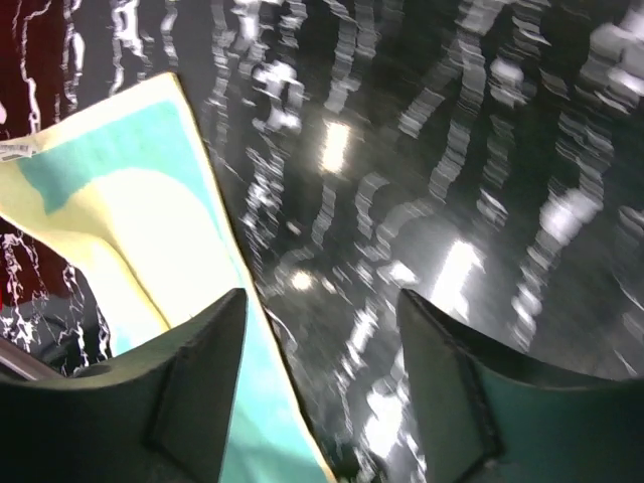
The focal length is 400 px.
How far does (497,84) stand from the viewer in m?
0.209

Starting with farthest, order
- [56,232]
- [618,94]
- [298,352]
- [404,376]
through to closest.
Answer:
[56,232] > [298,352] > [404,376] > [618,94]

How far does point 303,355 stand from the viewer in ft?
1.037

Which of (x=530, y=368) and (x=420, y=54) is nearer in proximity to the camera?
(x=530, y=368)

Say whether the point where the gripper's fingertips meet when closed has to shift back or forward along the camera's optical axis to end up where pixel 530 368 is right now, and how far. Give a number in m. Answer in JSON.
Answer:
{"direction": "back", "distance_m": 0.075}

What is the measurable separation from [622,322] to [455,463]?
7.72 inches

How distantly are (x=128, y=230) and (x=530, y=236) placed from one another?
1.042ft

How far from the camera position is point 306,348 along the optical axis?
0.312 metres

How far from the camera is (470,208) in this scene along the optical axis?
234 millimetres

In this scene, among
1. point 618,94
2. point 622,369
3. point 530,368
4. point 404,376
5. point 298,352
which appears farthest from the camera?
point 298,352

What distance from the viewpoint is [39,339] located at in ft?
1.515

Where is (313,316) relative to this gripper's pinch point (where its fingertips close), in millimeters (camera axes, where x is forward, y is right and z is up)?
(151, -8, -34)

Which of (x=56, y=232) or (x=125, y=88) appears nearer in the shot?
(x=125, y=88)

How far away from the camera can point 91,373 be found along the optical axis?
0.072m

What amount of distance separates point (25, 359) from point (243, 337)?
49.3 centimetres

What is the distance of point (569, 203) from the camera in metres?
0.213

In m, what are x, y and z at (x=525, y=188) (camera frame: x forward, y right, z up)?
(0.219, 0.112, 0.032)

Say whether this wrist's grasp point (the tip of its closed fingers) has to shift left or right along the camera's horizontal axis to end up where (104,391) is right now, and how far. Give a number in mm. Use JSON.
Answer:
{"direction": "left", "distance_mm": 28}

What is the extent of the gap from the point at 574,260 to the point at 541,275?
0.73 inches

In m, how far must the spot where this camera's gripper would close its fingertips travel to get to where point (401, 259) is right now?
0.122

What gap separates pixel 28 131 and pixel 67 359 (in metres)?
0.256

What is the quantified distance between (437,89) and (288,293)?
0.574 ft

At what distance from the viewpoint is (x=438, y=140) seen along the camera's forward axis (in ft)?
0.752

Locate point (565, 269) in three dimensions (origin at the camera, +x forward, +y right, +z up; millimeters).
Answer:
(224, 137, -13)

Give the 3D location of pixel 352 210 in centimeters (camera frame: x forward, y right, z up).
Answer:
(26.3, 1.8, 2.3)

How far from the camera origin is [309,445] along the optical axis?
1.117ft

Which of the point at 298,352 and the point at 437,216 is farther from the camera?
the point at 298,352
